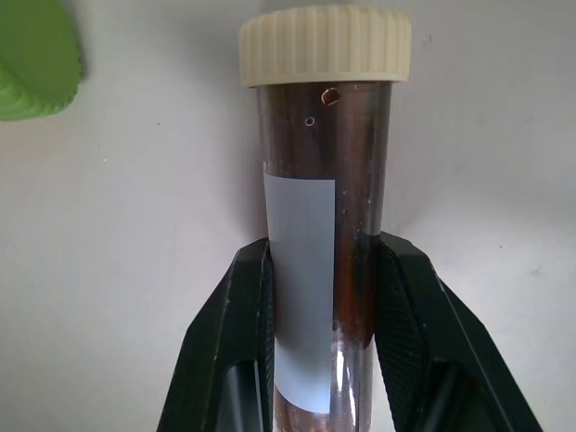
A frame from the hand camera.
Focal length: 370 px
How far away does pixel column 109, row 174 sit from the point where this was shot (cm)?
10.1 cm
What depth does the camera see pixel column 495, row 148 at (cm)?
9.5 cm
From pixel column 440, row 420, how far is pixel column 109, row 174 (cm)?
9.6 cm
